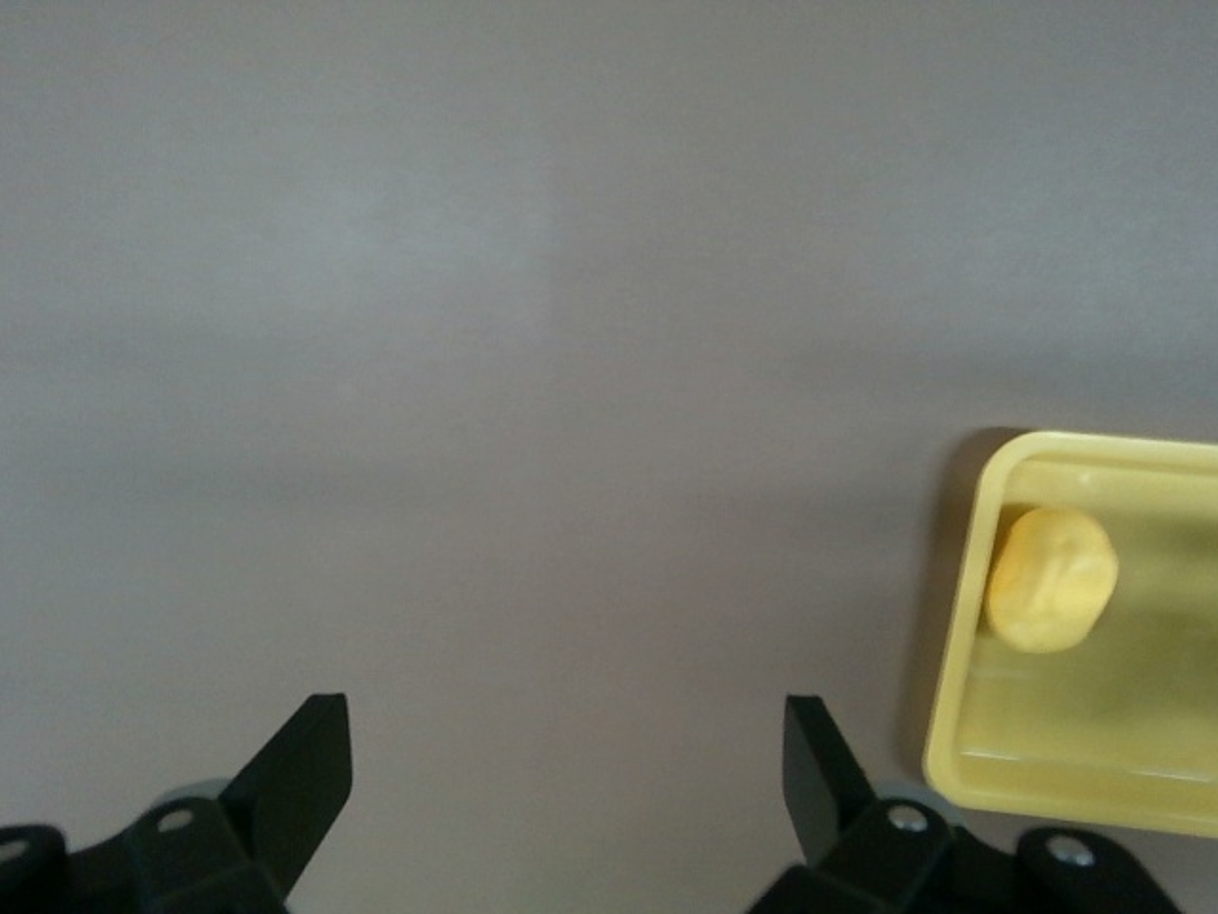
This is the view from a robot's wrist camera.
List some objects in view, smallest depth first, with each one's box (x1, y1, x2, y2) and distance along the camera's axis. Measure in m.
1. yellow potato: [986, 508, 1119, 653]; 0.445 m
2. yellow plastic tray: [925, 432, 1218, 836]; 0.505 m

